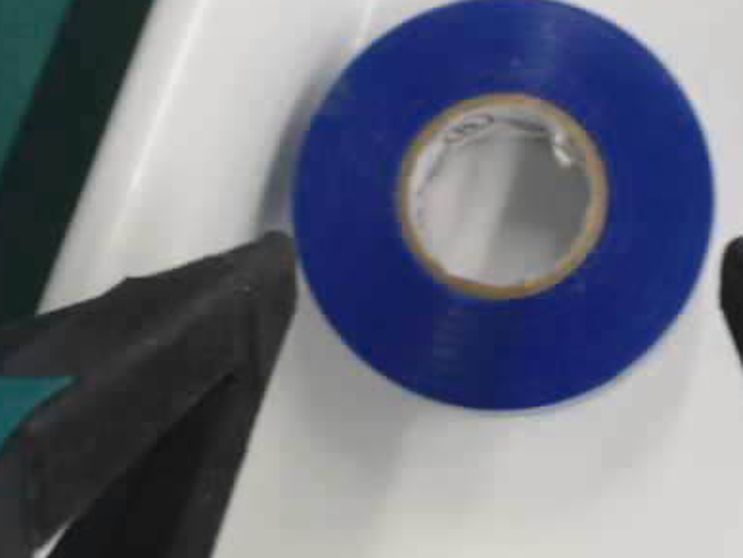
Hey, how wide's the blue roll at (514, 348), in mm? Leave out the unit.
74
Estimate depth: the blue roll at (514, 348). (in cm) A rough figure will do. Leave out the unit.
21
